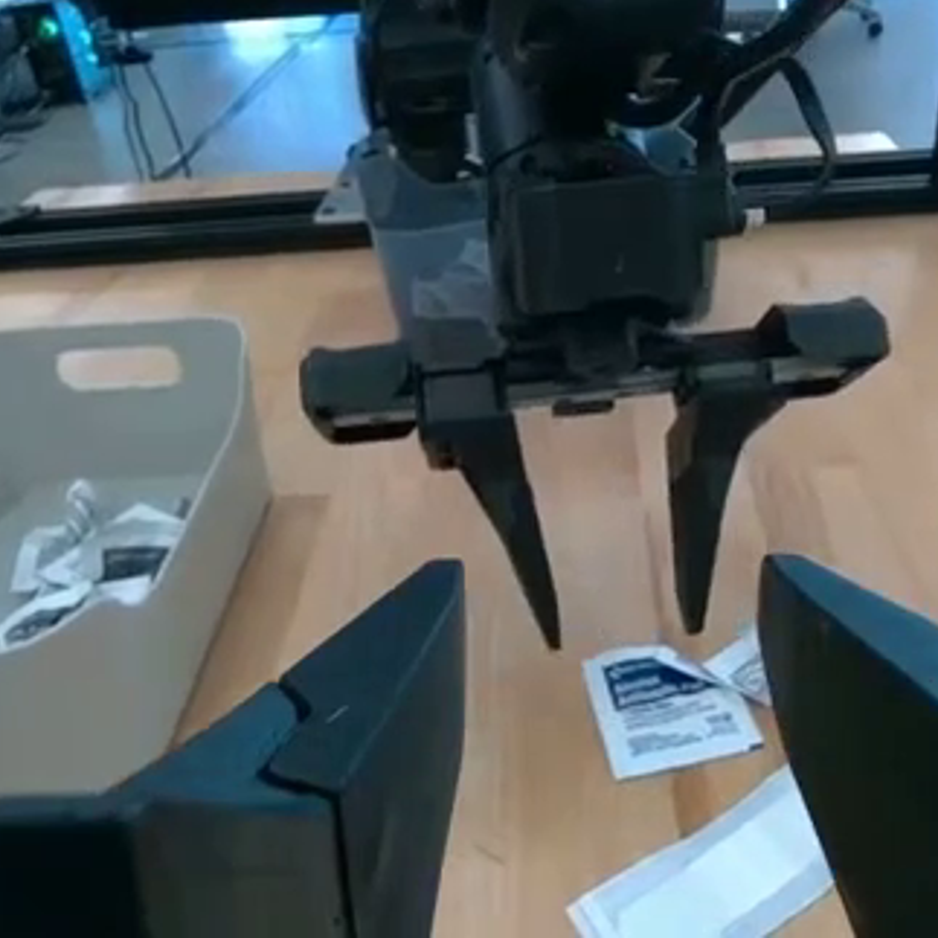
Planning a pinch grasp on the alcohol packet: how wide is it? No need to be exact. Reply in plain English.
48 mm
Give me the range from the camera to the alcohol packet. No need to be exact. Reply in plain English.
I'd say 311 mm.
